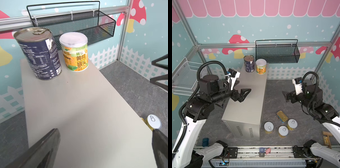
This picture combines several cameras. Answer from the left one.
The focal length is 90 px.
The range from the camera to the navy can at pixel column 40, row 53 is two hundred forty-one millimetres.
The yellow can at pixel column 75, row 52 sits two hundred sixty-five millimetres from the camera.
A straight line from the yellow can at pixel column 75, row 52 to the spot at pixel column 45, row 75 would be ninety-nine millimetres long.
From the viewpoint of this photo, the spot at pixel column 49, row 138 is ninety-four millimetres away.
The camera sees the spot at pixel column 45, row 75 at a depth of two hundred eighty-two millimetres.
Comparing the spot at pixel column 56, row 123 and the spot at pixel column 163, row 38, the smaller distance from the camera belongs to the spot at pixel column 56, row 123.
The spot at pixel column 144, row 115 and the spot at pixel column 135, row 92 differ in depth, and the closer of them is the spot at pixel column 144, row 115.
